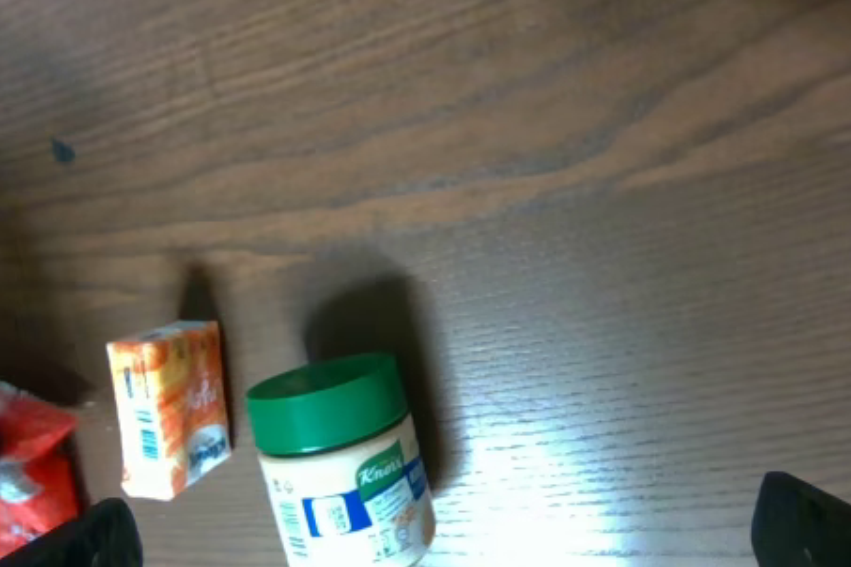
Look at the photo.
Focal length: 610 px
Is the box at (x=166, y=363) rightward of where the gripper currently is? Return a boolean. false
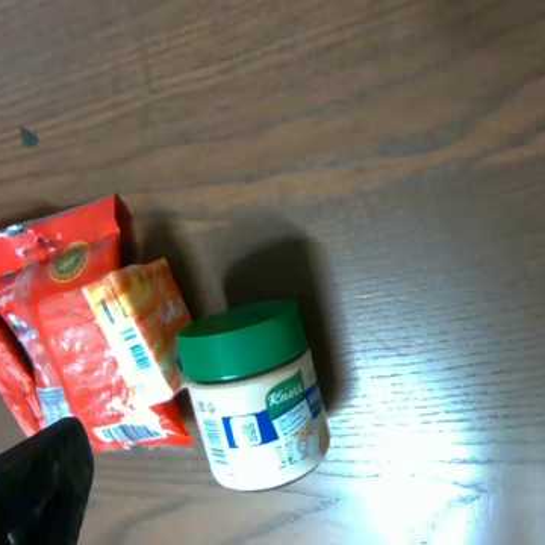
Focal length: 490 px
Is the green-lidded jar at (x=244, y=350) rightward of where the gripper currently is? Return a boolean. false
